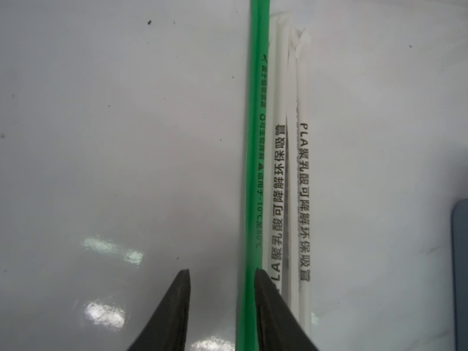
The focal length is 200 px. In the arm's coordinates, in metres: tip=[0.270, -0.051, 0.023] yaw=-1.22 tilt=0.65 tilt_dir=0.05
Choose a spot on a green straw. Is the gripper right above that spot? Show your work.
Green straw: at (252, 190)
Spot straight below the gripper: (218, 273)
Gap right in the image: about 0.020 m
Gap up in the image: about 0.043 m
Image right, in the arm's axes = (cos(yaw), sin(yaw)) = (cos(-1.22), sin(-1.22)) = (0.344, -0.939)
Image up, in the arm's axes = (-sin(yaw), cos(yaw)) = (0.939, 0.344)
Move = gap right * image right + gap up * image up = 0.020 * (0.344, -0.939) + 0.043 * (0.939, 0.344) = (0.047, -0.004) m
New position = tip + move = (0.270, -0.051) + (0.047, -0.004) = (0.317, -0.055) m
Distance to move = sqrt(0.047^2 + (-0.004)^2) = 0.047 m
Lined up (within 0.02 m)? 0.047 >= 0.02, so no
